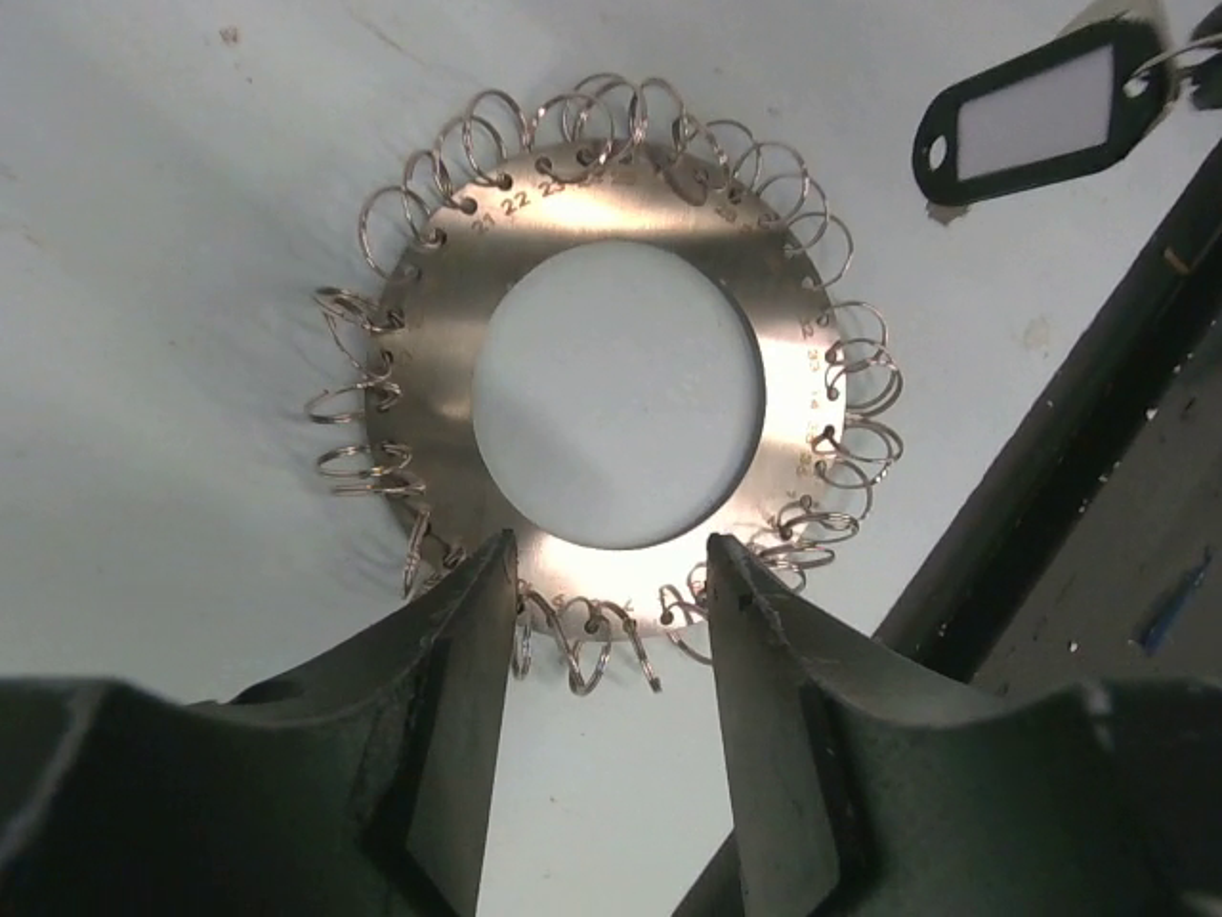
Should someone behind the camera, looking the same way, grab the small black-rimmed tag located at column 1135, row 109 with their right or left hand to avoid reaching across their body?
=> right
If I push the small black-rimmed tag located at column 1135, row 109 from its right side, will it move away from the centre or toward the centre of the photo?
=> toward the centre
